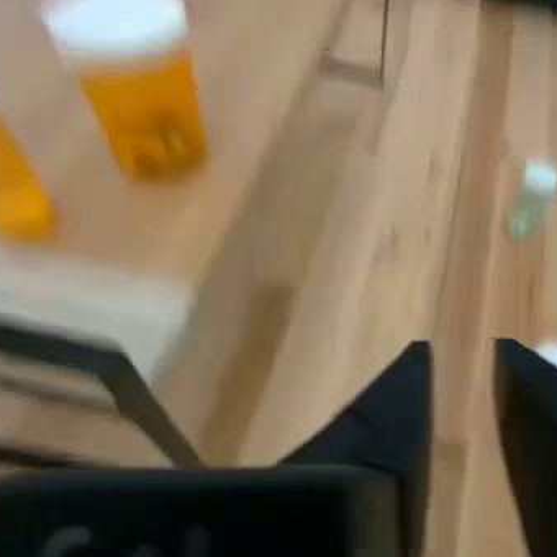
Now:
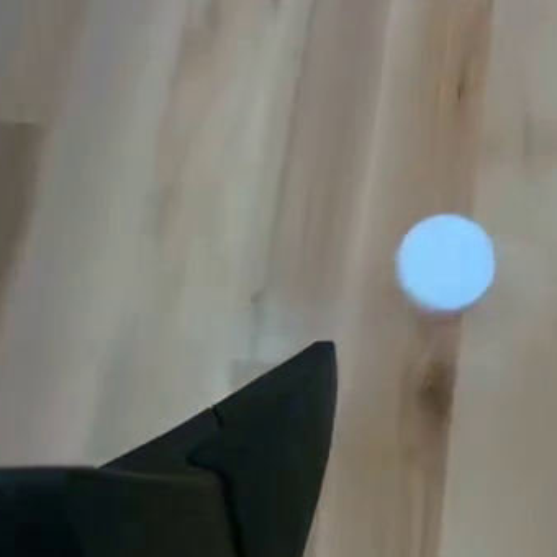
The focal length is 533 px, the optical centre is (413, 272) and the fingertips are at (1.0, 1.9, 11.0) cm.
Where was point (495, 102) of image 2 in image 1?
[549, 300]
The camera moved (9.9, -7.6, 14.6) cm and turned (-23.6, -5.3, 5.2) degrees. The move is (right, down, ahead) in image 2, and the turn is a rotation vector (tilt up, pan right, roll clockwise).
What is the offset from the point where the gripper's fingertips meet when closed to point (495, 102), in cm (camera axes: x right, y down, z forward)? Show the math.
In image 1: (549, 300)
Lens distortion: small
Corrected for the turn = (549, 300) rotated by (23.6, 5.3, -5.2) degrees = (607, 52)
Disparity in x = 607 − 495 = 112 px
Pixels from centre = 607 − 413 = 194 px
Depth = (focal length × move right − pixels from centre × move ahead) ÷ disparity = (533 × 9.9 − 194 × 14.6) ÷ 112 = (5276.7 − 2832.4) ÷ 112 = 2444.3 ÷ 112 = 21.8 cm
Right of the camera = (x − centre x) × depth ÷ focal length = (495 − 413) × 21.8 ÷ 533 = 3.4 cm
Down from the camera = (y − centre y) × depth ÷ focal length = (102 − 272) × 21.8 ÷ 533 = -7.0 cm
From the fingertips = (right, down, depth) − fingertips = (3.4, -7.0, 21.8) − (1.0, 1.9, 11.0) = (2.4, -8.9, 10.8) cm
Between the fingers? no
